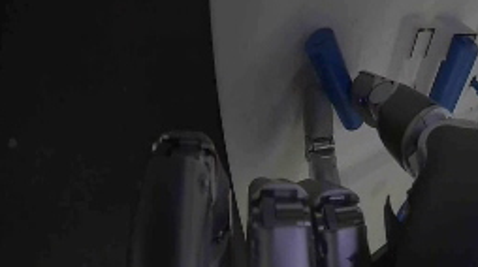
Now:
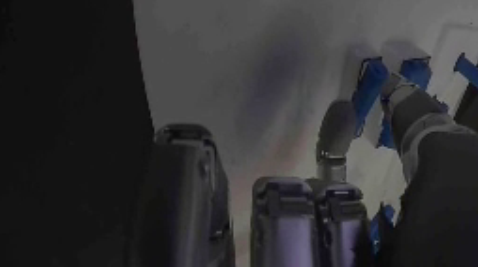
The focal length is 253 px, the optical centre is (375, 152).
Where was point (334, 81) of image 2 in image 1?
[386, 51]
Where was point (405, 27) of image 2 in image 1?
[453, 3]
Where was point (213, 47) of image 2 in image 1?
[276, 1]
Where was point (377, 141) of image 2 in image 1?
hidden
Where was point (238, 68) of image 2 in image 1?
[298, 25]
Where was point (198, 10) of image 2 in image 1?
out of view
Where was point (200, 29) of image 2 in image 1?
out of view
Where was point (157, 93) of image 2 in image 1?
[215, 43]
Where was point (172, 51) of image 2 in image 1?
[234, 0]
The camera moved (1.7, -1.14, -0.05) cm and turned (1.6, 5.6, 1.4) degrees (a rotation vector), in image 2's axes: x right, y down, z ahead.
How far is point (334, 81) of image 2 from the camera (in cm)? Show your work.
In image 1: (386, 51)
Lens distortion: too large to triangulate
Estimated depth ≈ 15.9 cm
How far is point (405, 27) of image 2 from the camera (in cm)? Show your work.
In image 1: (453, 3)
Lens distortion: too large to triangulate
Estimated depth ≈ 18.5 cm
